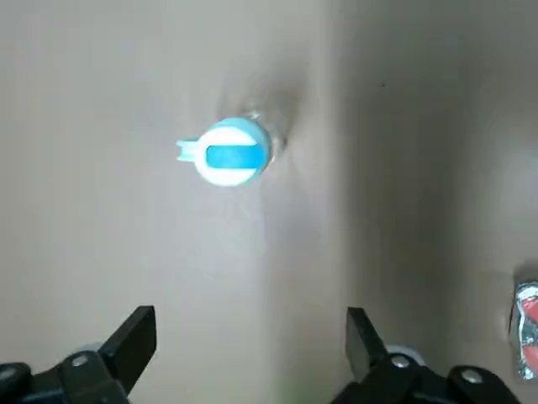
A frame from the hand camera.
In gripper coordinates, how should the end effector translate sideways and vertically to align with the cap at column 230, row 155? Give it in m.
You'd move 0.030 m to the left and 0.079 m up.

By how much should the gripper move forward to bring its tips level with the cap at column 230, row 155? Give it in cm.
I'd say 15.2 cm.

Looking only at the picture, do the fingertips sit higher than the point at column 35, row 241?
No.

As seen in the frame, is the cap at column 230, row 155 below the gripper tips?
No.

